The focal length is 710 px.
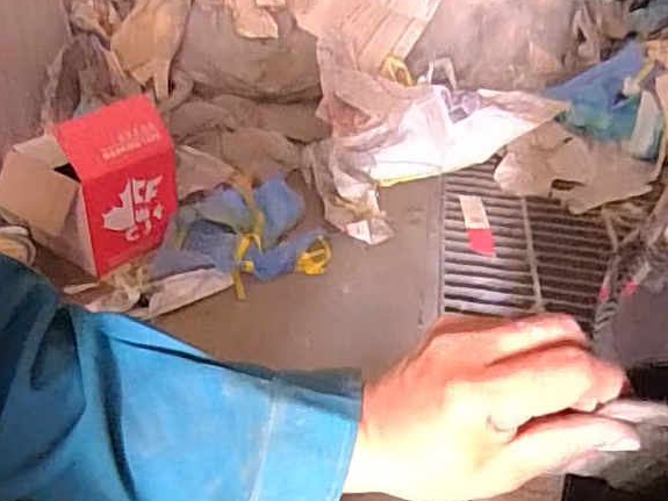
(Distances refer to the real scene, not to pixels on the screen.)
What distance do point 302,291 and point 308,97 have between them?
28.34 inches

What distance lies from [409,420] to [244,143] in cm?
142.3

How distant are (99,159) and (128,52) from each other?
560mm

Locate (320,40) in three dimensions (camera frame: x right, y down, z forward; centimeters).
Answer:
(-4.0, -50.7, 182.5)

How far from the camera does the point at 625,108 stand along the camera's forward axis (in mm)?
1953

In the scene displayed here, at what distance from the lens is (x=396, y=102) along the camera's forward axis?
1747 millimetres

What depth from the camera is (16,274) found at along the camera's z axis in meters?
0.385

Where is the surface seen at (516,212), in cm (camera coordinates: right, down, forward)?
(39.9, -7.7, 163.4)

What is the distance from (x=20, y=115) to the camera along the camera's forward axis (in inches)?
62.01

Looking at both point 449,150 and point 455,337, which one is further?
point 449,150

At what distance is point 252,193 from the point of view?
1.541 metres

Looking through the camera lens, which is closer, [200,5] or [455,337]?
[455,337]

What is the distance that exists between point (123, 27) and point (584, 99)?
1194mm

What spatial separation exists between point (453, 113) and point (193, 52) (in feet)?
2.135

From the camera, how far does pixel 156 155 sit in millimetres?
1335

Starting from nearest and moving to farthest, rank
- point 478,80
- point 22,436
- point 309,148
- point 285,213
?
point 22,436, point 285,213, point 309,148, point 478,80

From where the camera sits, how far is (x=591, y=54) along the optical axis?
2.249 meters

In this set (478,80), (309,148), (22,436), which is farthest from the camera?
(478,80)

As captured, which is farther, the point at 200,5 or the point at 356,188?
the point at 200,5

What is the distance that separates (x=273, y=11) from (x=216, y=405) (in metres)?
1.637

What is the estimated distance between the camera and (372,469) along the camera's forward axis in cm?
37.3

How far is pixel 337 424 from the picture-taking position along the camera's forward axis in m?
0.369

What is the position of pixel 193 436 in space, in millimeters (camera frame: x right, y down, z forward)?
(-76, 100, 367)
